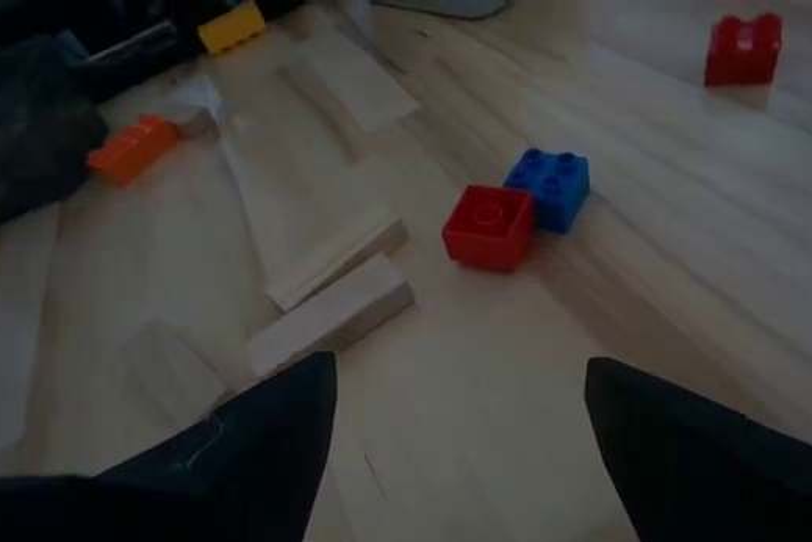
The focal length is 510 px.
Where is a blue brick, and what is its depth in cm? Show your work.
Pixel: (549, 185)
Opposite edges: (513, 167), (582, 203)
Size in pixels = √((582 − 513)² + (203 − 167)²) = 78 px
True size ≈ 3.6 cm
Depth = focal length × true size ÷ size in pixels = 510 × 3.6 ÷ 78 = 23.5 cm
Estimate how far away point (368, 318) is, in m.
0.223
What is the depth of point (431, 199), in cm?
27.7
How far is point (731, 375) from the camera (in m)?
0.173
